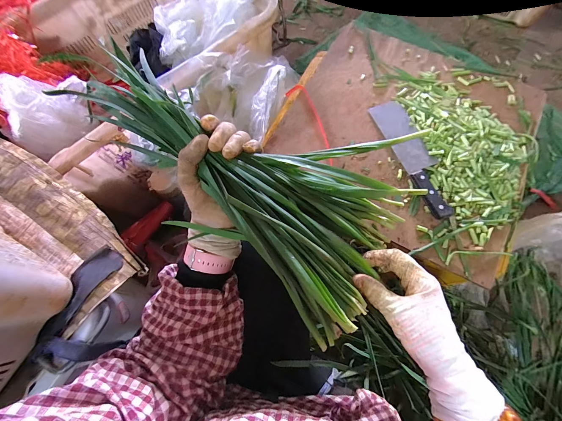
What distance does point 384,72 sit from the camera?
586mm

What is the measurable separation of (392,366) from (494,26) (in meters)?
1.362

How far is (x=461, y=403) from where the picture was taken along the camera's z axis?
21.7cm

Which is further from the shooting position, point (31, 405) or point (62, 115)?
point (62, 115)

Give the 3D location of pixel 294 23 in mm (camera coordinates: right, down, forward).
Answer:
(56, -766, 1030)

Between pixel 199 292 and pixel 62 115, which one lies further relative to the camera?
pixel 62 115

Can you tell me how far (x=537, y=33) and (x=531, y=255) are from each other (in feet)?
3.158

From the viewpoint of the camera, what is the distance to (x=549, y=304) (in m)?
0.681

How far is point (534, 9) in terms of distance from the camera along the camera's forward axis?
3.249 ft

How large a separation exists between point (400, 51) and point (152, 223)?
0.792 m

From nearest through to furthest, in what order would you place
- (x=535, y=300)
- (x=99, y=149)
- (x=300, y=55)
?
(x=99, y=149) < (x=535, y=300) < (x=300, y=55)

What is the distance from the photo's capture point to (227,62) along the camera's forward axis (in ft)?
1.722

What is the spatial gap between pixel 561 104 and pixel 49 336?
1576mm

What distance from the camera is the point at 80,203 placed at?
0.419 metres

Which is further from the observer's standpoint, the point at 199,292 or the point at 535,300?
the point at 535,300

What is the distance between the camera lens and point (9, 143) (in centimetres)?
43.4

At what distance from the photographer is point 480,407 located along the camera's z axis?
214 millimetres

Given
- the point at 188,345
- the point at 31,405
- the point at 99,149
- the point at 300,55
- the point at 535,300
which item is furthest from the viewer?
the point at 300,55

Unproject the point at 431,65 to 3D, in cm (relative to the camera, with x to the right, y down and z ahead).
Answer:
(35.7, -34.6, 59.7)

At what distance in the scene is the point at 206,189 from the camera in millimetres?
269

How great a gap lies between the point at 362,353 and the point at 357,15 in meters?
1.243

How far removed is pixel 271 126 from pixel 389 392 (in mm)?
571

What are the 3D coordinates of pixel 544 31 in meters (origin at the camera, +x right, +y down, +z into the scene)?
(1.073, -0.733, 1.024)
